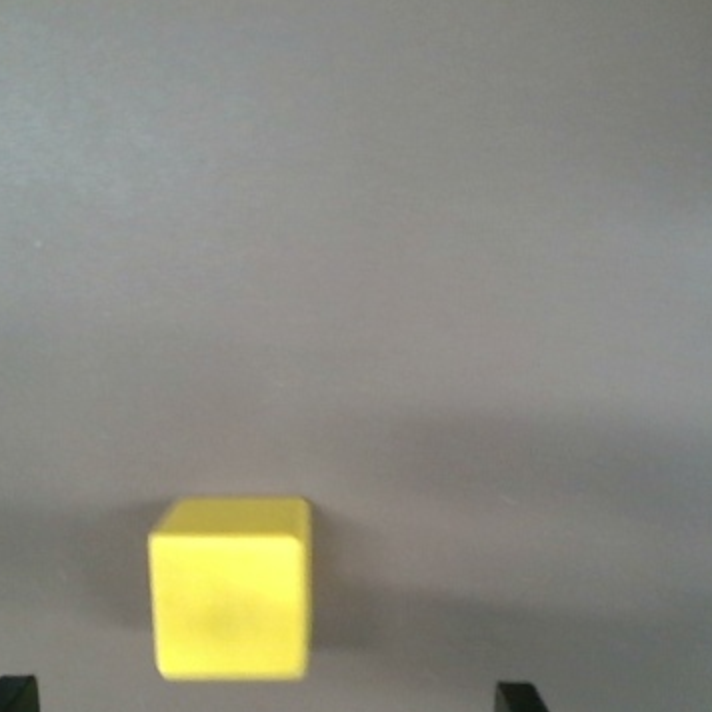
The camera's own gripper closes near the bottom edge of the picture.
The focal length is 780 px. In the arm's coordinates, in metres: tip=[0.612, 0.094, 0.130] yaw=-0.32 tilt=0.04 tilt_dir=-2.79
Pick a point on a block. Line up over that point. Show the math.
Block: at (231, 587)
Where the gripper would land: (297, 568)
Error right in the picture ~ -0.022 m
Error up in the picture ~ -0.006 m
Picture right, in the arm's axes = (cos(yaw), sin(yaw)) = (cos(-0.32), sin(-0.32)) = (0.949, -0.315)
Picture up, in the arm's axes = (-sin(yaw), cos(yaw)) = (0.315, 0.949)
Move = error right * picture right + error up * picture up = -0.022 * (0.949, -0.315) + (-0.006) * (0.315, 0.949) = (-0.023, 0.001) m
New position = tip + move = (0.612, 0.094) + (-0.023, 0.001) = (0.589, 0.095) m
Distance to move = sqrt((-0.023)**2 + 0.001**2) = 0.023 m
Already lined up (within 0.02 m)? 0.023 >= 0.02, so no
